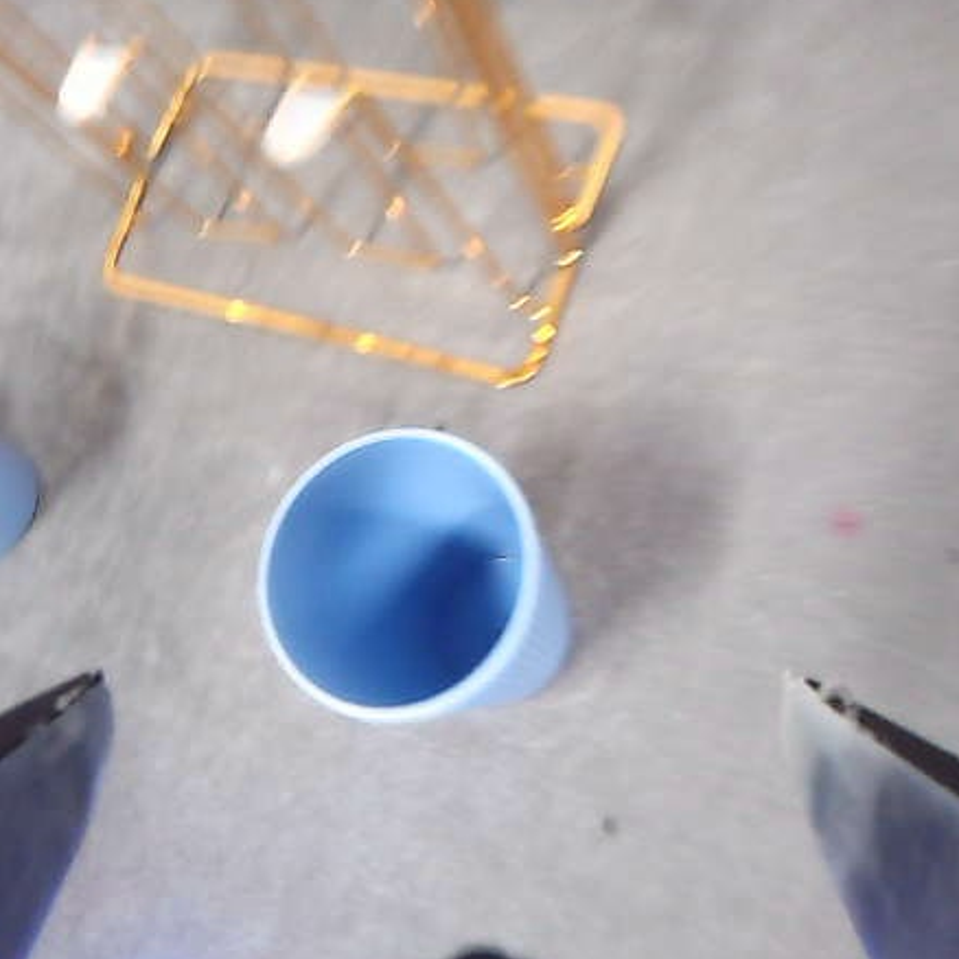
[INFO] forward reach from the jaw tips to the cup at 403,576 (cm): 20
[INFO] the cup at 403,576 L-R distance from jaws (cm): left by 2
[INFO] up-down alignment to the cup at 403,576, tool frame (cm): down by 8
